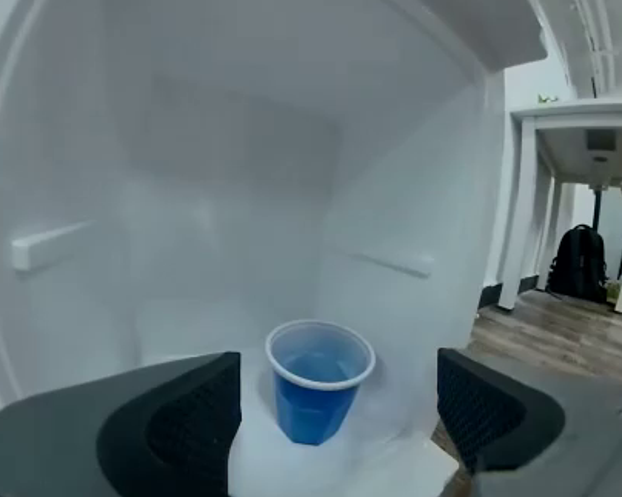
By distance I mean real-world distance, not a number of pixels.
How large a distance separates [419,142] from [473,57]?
0.241 feet

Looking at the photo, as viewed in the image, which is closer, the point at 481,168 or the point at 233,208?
the point at 481,168

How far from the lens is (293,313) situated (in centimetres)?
27.5

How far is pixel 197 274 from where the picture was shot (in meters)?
0.221

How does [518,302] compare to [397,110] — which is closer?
[397,110]

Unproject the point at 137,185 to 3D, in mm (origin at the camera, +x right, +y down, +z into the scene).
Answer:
(-151, -52, 177)

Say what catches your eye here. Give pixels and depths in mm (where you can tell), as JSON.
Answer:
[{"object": "cabinet", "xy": [208, 133], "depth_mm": 192}, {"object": "blue cup", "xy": [317, 383]}]

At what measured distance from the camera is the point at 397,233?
0.574 ft

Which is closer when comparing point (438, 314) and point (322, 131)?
point (438, 314)

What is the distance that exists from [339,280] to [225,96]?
0.211 metres

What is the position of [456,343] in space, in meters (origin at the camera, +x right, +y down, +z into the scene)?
(0.102, 0.071, 0.141)

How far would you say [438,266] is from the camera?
0.145m

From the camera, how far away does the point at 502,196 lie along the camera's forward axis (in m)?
0.627

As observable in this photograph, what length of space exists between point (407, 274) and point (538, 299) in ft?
4.089

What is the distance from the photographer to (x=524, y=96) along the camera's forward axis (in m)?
0.632

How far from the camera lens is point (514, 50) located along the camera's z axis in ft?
0.312

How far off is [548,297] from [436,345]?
4.520ft

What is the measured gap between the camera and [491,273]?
2.214ft
